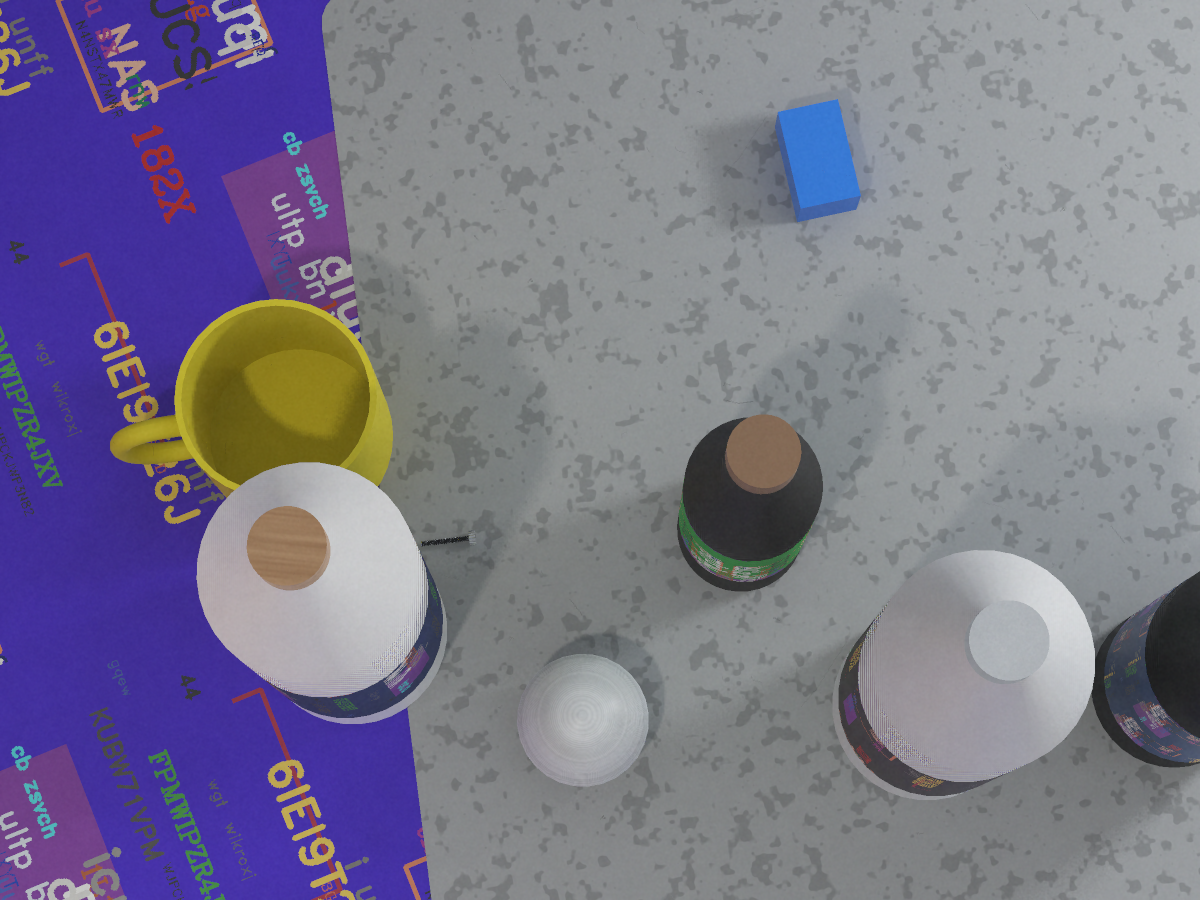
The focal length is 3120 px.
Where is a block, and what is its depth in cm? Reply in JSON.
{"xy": [817, 160], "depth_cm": 147.9}
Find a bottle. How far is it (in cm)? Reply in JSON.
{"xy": [964, 676], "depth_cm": 118.5}
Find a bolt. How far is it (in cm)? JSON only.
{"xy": [451, 540], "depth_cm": 147.4}
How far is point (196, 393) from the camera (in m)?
1.425
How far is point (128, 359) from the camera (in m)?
1.493
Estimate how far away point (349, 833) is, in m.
1.457
